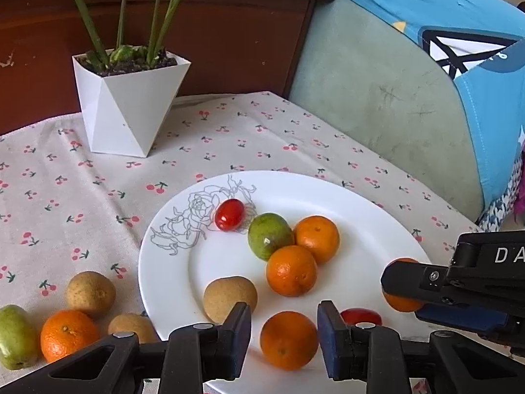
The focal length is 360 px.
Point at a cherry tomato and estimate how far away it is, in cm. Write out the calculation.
Pixel: (230, 215)
Edge pixels: (224, 231), (235, 199)
Apparent size = √((235 − 224)² + (231 − 199)²) = 34 px
Actual size ≈ 2.4 cm
Depth = focal length × actual size / apparent size = 360 × 2.4 / 34 = 25.4 cm
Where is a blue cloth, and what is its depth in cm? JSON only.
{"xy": [505, 92], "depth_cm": 31.6}
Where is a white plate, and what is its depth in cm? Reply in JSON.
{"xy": [183, 254], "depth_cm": 22.2}
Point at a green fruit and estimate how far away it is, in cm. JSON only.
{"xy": [13, 336], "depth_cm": 13.4}
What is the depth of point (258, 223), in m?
0.23
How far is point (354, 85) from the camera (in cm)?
45.2
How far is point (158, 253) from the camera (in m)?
0.21
